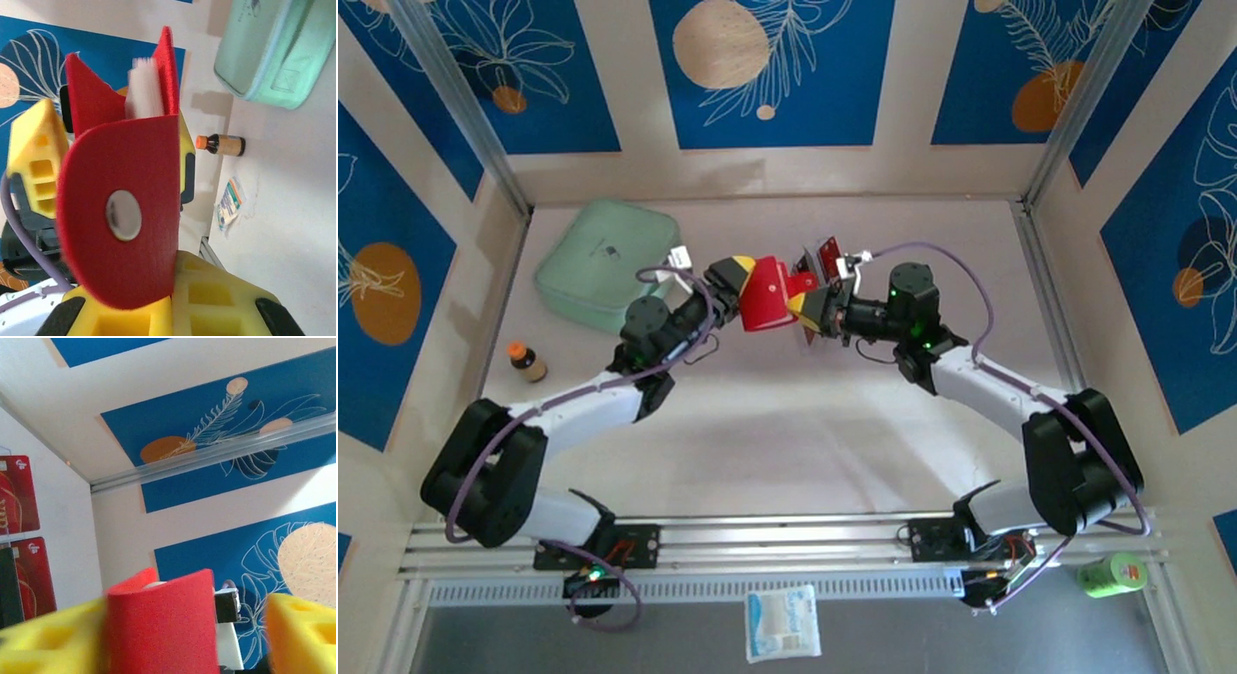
remaining stroke from the gripper tips to the card holder at (2, 495):
185 millimeters
L/R of the card holder at (2, 495) w.r.t. gripper:
Left
